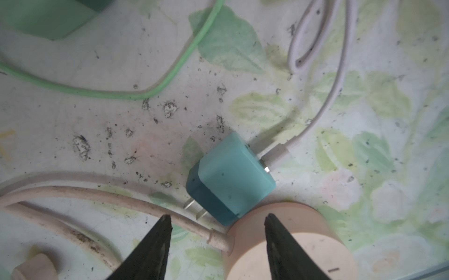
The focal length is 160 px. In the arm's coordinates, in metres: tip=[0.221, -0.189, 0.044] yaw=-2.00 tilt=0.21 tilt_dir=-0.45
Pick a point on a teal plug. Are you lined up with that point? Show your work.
Teal plug: at (231, 176)
Spot straight below the gripper: (217, 214)
Error right in the picture ~ 0.008 m
Error up in the picture ~ 0.026 m
Picture right, in the arm's axes = (cos(yaw), sin(yaw)) = (cos(-2.00), sin(-2.00)) = (-0.416, -0.909)
Picture up, in the arm's axes = (-sin(yaw), cos(yaw)) = (0.909, -0.416)
Move = error right * picture right + error up * picture up = 0.008 * (-0.416, -0.909) + 0.026 * (0.909, -0.416) = (0.020, -0.018) m
Target = tip + move = (0.221, -0.189) + (0.020, -0.018) = (0.241, -0.207) m
Length of the move = sqrt(0.020**2 + (-0.018)**2) = 0.027 m
Lined up (within 0.02 m)? 0.027 >= 0.02, so no
